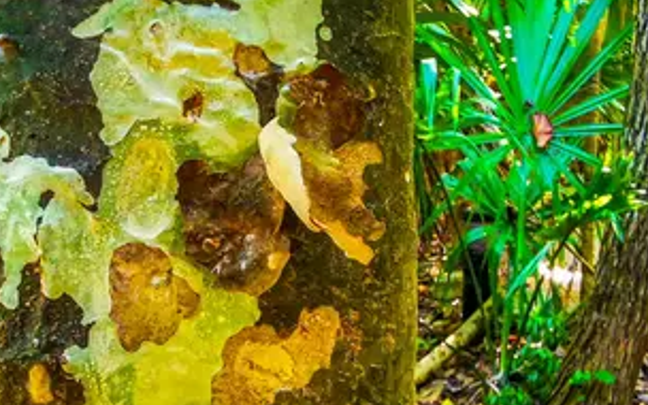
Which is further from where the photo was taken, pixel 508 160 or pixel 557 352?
pixel 557 352

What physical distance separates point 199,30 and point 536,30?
150 cm

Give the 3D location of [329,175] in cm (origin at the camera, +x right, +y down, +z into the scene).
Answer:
(0, -1, 41)

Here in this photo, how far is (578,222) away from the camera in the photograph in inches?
71.1

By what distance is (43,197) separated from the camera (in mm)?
399

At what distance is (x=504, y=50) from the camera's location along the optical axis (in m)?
1.80

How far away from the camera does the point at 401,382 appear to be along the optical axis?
0.48 m

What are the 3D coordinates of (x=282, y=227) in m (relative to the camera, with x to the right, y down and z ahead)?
(-0.02, 0.01, 0.41)

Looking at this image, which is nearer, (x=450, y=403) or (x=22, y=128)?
(x=22, y=128)

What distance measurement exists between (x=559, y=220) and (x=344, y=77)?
5.07 feet

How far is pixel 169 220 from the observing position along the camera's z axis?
0.40 metres

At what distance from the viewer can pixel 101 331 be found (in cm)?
40

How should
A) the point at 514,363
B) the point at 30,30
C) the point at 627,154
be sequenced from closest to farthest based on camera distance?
1. the point at 30,30
2. the point at 627,154
3. the point at 514,363

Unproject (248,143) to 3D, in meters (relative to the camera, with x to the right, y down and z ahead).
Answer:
(-0.04, -0.03, 0.41)

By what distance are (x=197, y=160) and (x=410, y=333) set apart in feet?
0.61

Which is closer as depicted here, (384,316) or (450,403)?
(384,316)

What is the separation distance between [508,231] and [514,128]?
0.90 feet

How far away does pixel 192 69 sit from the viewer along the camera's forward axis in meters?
0.40

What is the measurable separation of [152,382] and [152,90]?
156mm

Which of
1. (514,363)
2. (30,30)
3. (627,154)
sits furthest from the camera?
(514,363)

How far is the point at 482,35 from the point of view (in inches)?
65.2

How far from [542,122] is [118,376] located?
1.53 metres

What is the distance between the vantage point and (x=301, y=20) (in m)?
0.41
